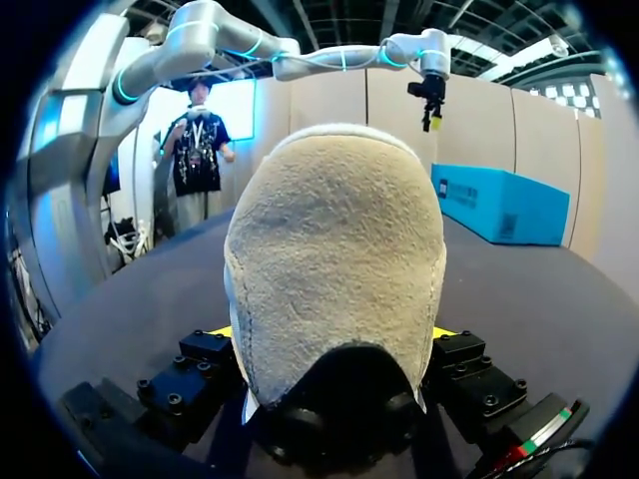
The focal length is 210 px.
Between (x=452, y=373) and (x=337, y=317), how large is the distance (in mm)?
50

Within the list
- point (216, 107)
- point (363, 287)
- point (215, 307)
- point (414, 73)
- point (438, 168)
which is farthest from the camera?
point (216, 107)

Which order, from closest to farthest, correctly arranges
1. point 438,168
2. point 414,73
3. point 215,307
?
1. point 215,307
2. point 438,168
3. point 414,73

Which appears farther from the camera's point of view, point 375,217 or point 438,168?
point 438,168

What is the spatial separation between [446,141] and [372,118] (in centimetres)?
69.1

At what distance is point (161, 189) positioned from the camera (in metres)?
1.959

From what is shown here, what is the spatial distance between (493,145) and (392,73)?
1064 mm

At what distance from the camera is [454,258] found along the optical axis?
26.2 centimetres

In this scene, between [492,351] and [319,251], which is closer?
[319,251]

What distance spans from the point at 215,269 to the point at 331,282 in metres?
0.229

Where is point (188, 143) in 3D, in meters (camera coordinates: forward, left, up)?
(1.047, 0.982, 0.692)

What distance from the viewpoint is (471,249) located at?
29.2cm

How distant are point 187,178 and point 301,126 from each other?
1089 millimetres

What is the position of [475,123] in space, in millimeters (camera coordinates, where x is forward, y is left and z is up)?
(1286, -1238, 1065)

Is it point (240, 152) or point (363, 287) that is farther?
point (240, 152)

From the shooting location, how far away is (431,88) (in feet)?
1.413

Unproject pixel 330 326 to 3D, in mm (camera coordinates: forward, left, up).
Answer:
(56, 1, -23)

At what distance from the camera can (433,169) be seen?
1.915ft

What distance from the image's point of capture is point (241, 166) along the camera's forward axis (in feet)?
6.017

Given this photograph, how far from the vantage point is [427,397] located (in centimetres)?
6.6

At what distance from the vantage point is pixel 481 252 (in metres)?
0.278

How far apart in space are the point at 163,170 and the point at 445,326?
295.8 centimetres

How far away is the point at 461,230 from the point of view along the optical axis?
394 mm
